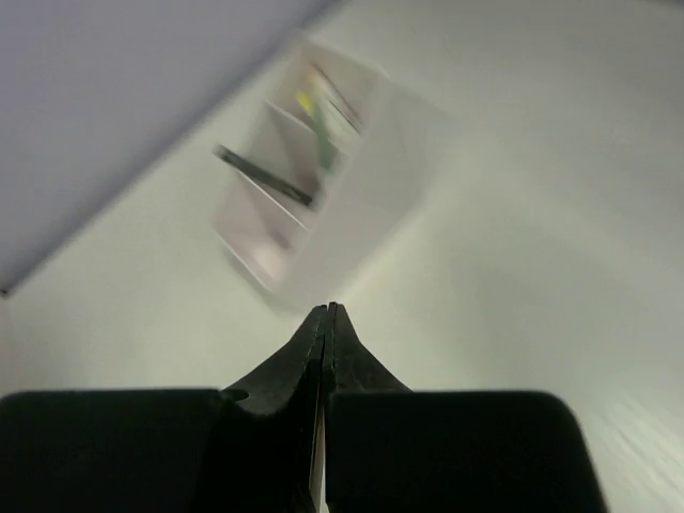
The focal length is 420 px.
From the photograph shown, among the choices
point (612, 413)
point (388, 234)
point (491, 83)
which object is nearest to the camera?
point (612, 413)

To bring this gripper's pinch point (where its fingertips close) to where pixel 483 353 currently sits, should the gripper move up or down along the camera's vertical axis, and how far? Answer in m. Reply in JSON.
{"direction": "down", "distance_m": 0.044}

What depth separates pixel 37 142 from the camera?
0.441 m

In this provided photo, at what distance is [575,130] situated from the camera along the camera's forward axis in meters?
0.330

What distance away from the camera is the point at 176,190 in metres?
0.458

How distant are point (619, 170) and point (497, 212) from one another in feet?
0.295

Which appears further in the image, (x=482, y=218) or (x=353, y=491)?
(x=482, y=218)

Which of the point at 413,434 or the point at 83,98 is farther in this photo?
the point at 83,98

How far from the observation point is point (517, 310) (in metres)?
0.288

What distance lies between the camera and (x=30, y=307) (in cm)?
46.2

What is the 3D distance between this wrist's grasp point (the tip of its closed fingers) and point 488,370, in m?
0.173

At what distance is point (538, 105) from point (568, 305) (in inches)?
6.92

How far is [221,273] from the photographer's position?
38.9cm

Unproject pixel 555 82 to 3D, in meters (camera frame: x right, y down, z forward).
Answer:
(0.179, -0.150, 0.355)

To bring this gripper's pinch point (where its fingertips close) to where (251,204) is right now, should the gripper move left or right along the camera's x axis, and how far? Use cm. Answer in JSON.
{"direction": "left", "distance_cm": 6.8}

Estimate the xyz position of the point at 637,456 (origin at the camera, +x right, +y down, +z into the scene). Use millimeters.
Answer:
(164, 111, 234)

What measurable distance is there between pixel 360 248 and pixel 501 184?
0.401ft

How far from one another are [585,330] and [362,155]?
0.182m

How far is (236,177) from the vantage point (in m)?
0.318

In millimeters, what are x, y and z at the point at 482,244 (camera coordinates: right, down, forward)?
(104, -12, 317)

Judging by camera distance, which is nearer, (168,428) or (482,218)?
(168,428)

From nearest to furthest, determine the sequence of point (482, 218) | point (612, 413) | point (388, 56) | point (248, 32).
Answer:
point (612, 413)
point (482, 218)
point (388, 56)
point (248, 32)

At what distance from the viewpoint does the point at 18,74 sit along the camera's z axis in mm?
395

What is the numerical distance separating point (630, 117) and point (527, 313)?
17.8 centimetres

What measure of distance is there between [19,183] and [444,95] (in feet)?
1.495

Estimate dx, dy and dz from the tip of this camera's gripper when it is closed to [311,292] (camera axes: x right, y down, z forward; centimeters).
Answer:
(-2.1, 0.7, 19.3)

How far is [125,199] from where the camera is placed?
0.482 m
